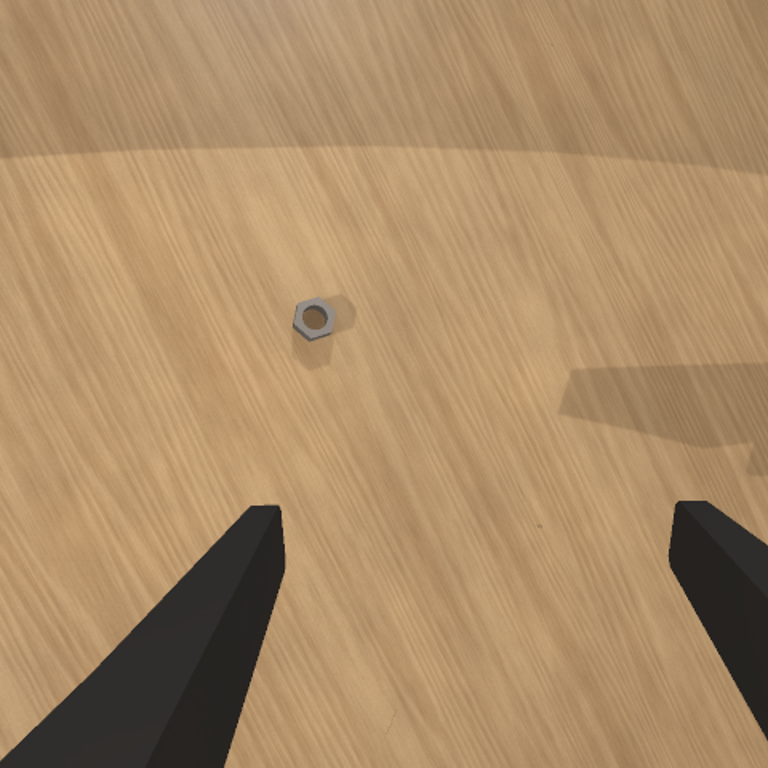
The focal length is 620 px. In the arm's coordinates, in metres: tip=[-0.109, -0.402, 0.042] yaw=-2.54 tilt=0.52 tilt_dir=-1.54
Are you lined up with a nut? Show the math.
Nut: pixel (322, 309)
Going straight down, the gripper lands at: (371, 497)
Offset right in the picture ≈ -0.019 m
Offset up in the picture ≈ 0.065 m
Picture right, in the arm's axes = (cos(yaw), sin(yaw)) = (cos(-2.54), sin(-2.54)) = (-0.824, -0.566)
Picture up, in the arm's axes = (-sin(yaw), cos(yaw)) = (0.566, -0.824)
Move = offset right · picture right + offset up · picture up = -0.019 · (-0.824, -0.566) + 0.065 · (0.566, -0.824) = (0.052, -0.043) m
Goal = tip + move = (-0.109, -0.402) + (0.052, -0.043) = (-0.057, -0.445) m
Distance to move = √(0.052² + (-0.043)²) = 0.067 m
Lined up (within 0.02 m)? 0.067 ≥ 0.02, so no
